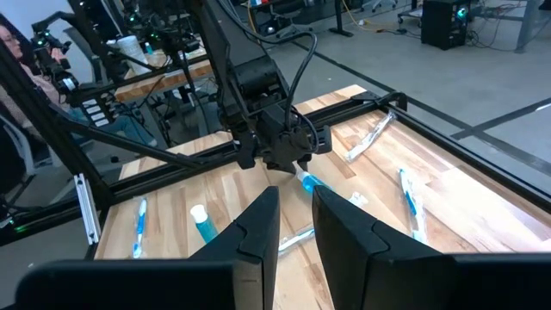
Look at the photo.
Question: In this image, which is closer: point (389, 86) or point (345, 71)?
Answer: Point (389, 86)

Question: What's the length of the vector from point (448, 226) to point (103, 65)? I need it in metres.
Answer: 1.82 m

Question: Farther one, point (103, 65) or point (42, 129)?
Answer: Point (103, 65)

Question: Please tell me the depth of point (448, 226) as seen from the camera. I need it in metres.
Answer: 0.42 m

Question: Guess how far point (538, 32) is from the lens. I need it in metres.
Answer: 2.64 m

